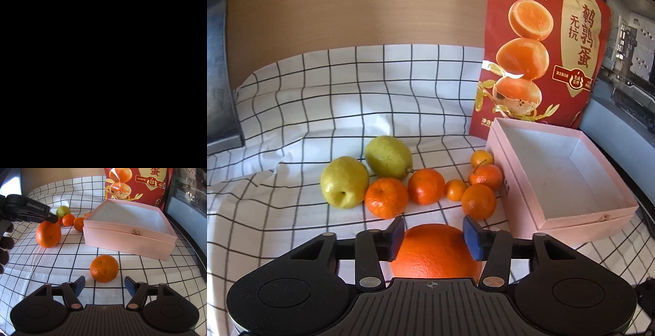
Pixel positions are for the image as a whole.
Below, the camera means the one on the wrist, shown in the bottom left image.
Compute the depth of the pink box near 129,240 in camera coordinates. Report lengths in m. -> 0.188 m
Find the depth of the point at 110,229. Report lengths in m. -> 0.182 m
the point at 98,235 or the mandarin near 104,268 nearer to camera -> the mandarin near 104,268
Which has the larger distance to the camera, the point at 60,293 or the point at 25,282? -> the point at 25,282
